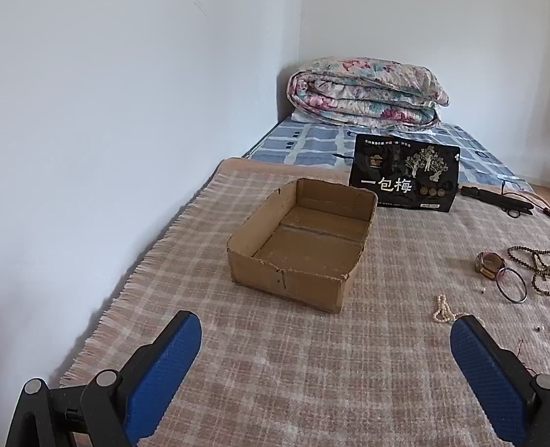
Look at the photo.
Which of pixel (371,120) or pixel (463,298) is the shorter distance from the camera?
Pixel (463,298).
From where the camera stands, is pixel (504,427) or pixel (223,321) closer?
Pixel (504,427).
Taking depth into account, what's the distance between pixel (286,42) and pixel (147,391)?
Approx. 1510 millimetres.
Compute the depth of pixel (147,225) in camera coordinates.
Approx. 506 millimetres.
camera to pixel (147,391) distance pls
Approx. 73 millimetres.
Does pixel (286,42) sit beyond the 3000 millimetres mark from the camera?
No.
